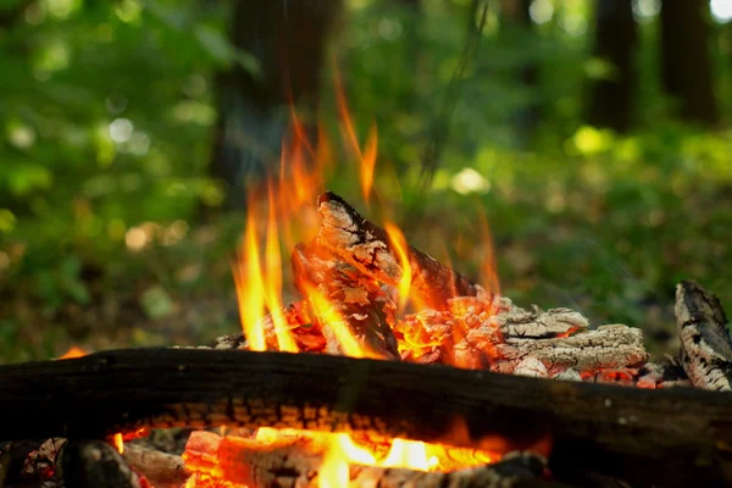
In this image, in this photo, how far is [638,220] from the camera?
261 inches

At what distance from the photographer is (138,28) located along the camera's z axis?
6336mm

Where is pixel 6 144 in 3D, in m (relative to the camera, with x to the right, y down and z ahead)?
(-3.49, -0.97, 7.22)

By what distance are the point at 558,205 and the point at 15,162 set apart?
17.4 feet

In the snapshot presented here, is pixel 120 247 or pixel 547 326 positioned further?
pixel 120 247

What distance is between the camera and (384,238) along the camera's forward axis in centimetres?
289

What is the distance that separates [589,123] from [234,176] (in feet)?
25.7

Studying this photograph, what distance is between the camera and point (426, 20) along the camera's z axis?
9.54m

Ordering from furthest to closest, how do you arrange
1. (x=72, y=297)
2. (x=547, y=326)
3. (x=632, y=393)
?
(x=72, y=297)
(x=547, y=326)
(x=632, y=393)

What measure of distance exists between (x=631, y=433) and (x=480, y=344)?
3.00 ft

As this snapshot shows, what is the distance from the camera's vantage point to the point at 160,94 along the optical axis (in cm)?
895

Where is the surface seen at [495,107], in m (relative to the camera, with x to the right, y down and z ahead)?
(1.71, -1.79, 9.75)

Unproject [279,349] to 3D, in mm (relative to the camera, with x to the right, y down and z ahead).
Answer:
(-339, 416, 2930)

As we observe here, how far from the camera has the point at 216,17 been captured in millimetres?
7867

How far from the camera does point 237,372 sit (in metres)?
2.33

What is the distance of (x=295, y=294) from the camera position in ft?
19.3

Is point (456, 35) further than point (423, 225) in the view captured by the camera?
Yes

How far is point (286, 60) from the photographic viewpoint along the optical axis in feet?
23.2

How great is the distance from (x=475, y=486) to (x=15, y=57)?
669cm

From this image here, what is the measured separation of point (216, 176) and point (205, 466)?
530 centimetres

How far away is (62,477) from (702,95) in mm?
13201

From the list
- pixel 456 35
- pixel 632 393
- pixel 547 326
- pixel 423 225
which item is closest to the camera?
pixel 632 393

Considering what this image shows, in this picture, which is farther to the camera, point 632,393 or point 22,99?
point 22,99
